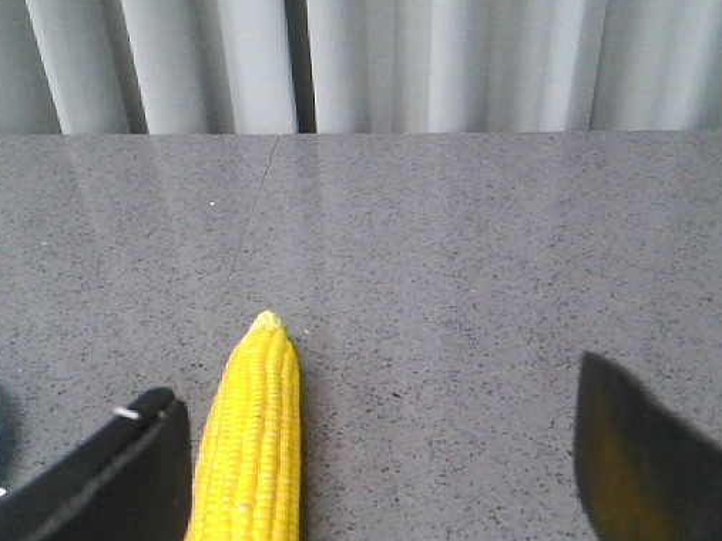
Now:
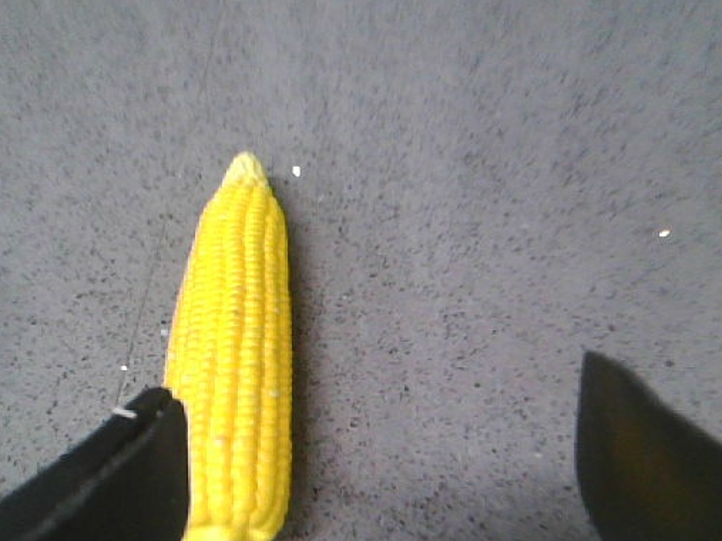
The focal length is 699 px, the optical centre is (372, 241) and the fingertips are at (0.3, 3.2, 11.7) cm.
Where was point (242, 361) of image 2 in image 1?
[263, 453]
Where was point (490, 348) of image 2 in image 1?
[468, 467]
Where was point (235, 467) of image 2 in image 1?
[255, 529]
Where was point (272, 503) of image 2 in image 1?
out of view
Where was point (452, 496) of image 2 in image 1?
out of view
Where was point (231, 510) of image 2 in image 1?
out of view
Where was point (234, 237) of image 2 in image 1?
[258, 364]
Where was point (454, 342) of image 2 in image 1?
[438, 463]
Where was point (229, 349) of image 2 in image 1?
[253, 443]
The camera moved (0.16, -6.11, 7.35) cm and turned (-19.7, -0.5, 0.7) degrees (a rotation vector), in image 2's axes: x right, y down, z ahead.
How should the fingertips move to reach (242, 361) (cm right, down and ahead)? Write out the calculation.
Same point in image 1: (263, 453)
Lens distortion: small
Corrected for the turn = (263, 453) rotated by (19.7, 0.5, -0.7) degrees = (275, 208)
Disparity in y = 208 - 361 = -153 px
Pixels from centre = 208 - 241 = -33 px
Depth = (focal length * move down - pixels from centre * move ahead) / disparity = (699 * (-6.11) - (-33) * 7.35) / (-153) = (-4270.89 - (-242.55)) / (-153) = -4028.34 / (-153) = 26.3 cm
Right of the camera = (x - centre x) * depth / focal length = (242 - 372) * 26.3 / 699 = -4.9 cm
Down from the camera = (y - centre y) * depth / focal length = (361 - 241) * 26.3 / 699 = 4.5 cm
Offset = (right, down, depth) - fingertips = (-4.9, 4.5, 26.3) - (0.3, 3.2, 11.7) = (-5.2, 1.3, 14.6) cm
Would the fingertips close on that exact spot? no
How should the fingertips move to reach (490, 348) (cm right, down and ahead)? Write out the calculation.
Same point in image 1: (468, 467)
Lens distortion: small
Corrected for the turn = (468, 467) rotated by (19.7, 0.5, -0.7) degrees = (471, 218)
Disparity in y = 218 - 348 = -130 px
Pixels from centre = 218 - 241 = -23 px
Depth = (focal length * move down - pixels from centre * move ahead) / disparity = (699 * (-6.11) - (-23) * 7.35) / (-130) = (-4270.89 - (-169.05)) / (-130) = -4101.84 / (-130) = 31.6 cm
Right of the camera = (x - centre x) * depth / focal length = (490 - 372) * 31.6 / 699 = 5.3 cm
Down from the camera = (y - centre y) * depth / focal length = (348 - 241) * 31.6 / 699 = 4.8 cm
Offset = (right, down, depth) - fingertips = (5.3, 4.8, 31.6) - (0.3, 3.2, 11.7) = (5.0, 1.6, 19.9) cm
Would the fingertips close on that exact spot? no
